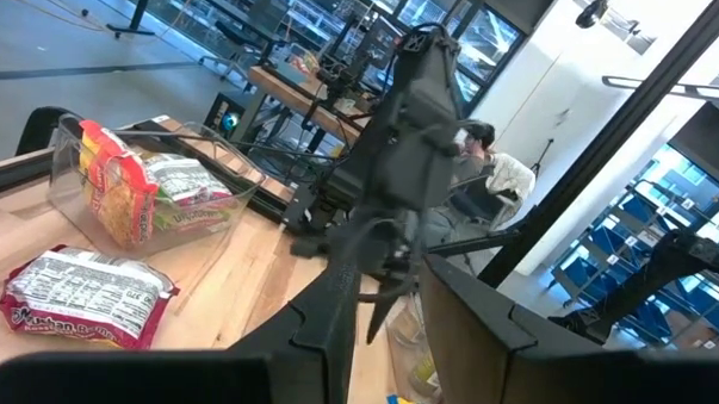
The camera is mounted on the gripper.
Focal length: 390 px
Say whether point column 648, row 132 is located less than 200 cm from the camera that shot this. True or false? false
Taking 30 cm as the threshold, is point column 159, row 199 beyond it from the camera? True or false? true
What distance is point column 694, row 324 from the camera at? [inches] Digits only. 172.0
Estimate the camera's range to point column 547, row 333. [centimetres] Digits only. 6.3
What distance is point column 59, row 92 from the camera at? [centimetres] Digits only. 223.6
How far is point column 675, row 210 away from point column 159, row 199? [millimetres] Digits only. 5236
